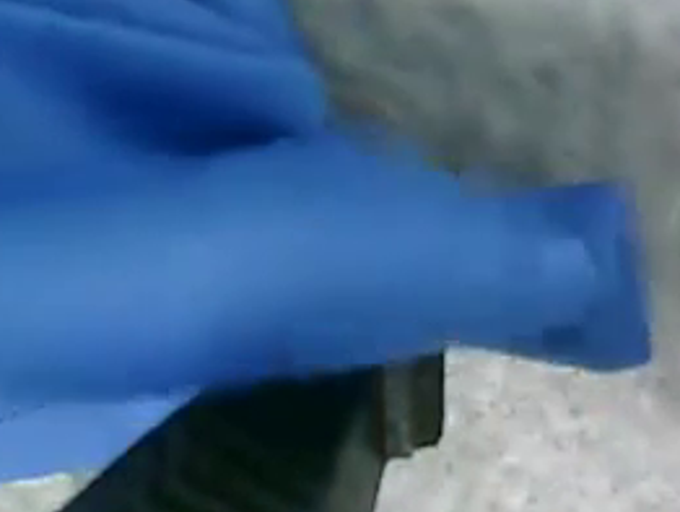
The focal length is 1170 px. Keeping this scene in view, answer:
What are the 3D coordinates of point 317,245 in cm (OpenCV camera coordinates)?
(-0.2, -0.1, 8.5)

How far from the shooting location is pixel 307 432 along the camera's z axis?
0.350 feet

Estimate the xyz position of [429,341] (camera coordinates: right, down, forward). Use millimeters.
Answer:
(7, 7, 91)

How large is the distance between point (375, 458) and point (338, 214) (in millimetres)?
40

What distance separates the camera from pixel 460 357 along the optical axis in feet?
0.43

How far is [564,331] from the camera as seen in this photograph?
0.313 ft

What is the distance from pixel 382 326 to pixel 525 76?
34 millimetres

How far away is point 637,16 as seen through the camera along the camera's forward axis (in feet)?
0.34

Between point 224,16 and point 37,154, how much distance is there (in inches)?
0.76

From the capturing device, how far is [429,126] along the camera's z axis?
0.12 meters

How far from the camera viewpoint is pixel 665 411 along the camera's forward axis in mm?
131

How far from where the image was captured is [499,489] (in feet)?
0.47

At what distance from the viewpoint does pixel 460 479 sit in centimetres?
14.3

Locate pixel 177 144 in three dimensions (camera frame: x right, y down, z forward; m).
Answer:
(-0.014, -0.010, 0.103)

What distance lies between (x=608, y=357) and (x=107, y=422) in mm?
57

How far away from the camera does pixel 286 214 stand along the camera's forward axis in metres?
0.09

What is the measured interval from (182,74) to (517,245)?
0.105 ft

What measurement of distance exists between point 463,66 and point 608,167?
18mm
